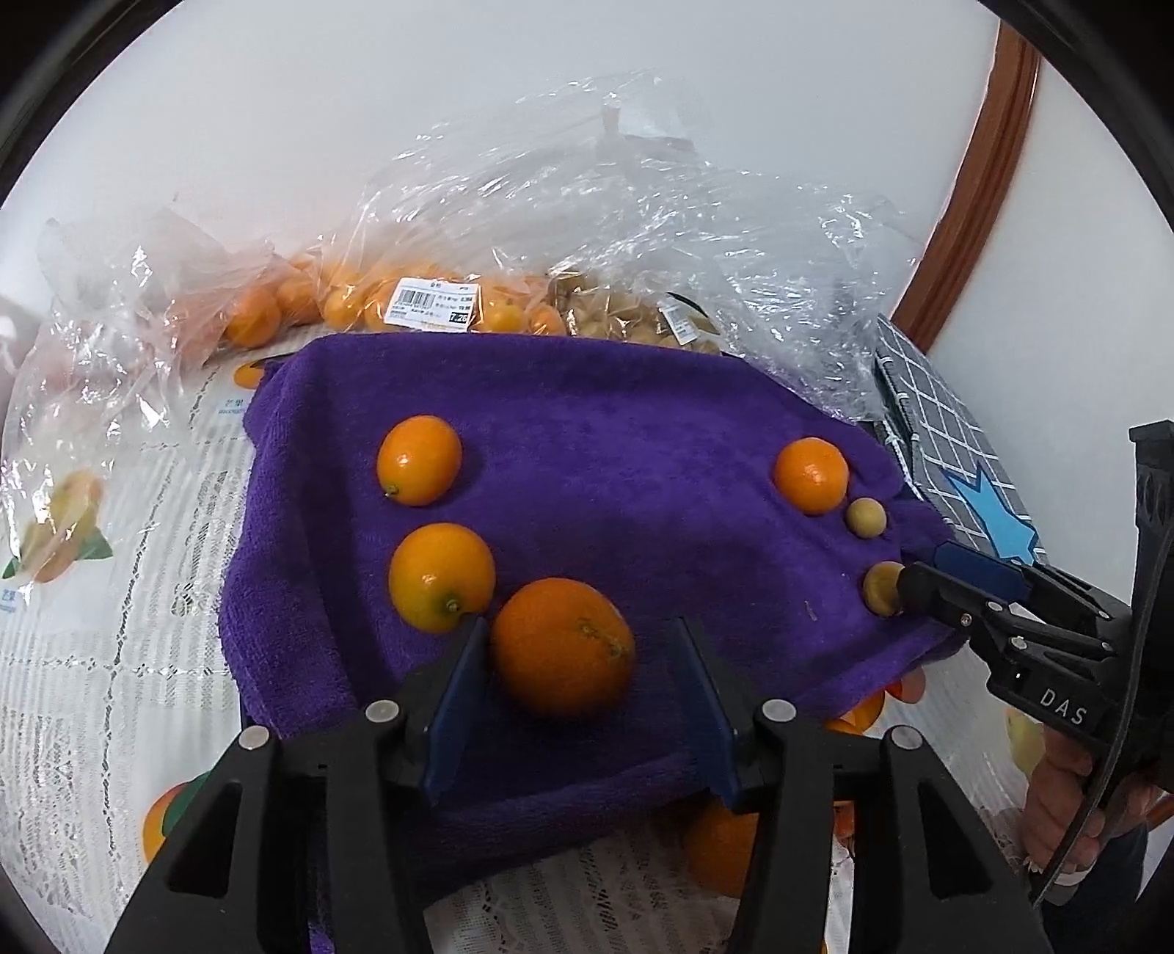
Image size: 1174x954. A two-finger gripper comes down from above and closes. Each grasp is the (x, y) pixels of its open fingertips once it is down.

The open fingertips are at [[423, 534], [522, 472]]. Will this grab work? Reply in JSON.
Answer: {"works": false, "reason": "slips"}

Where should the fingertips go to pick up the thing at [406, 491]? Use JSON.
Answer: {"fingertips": [[340, 481], [499, 475]]}

